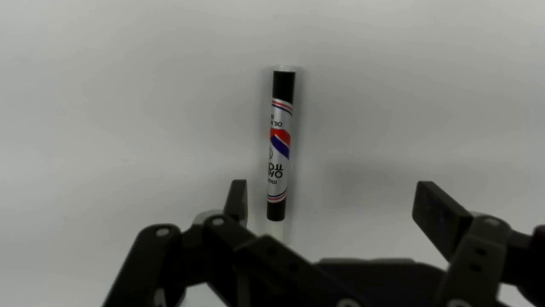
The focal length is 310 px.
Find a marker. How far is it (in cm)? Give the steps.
Pixel: (284, 71)
Endpoints: (268, 152), (289, 153)
Apparent size = sqrt((289 - 268)^2 + (153 - 152)^2) = 21 px
Physical size: about 1.6 cm
Distance from the camera = focal length * physical size / apparent size = 310 * 1.6 / 21 = 23.6 cm
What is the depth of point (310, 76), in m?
0.229
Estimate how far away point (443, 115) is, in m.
0.235
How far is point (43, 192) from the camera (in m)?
0.261
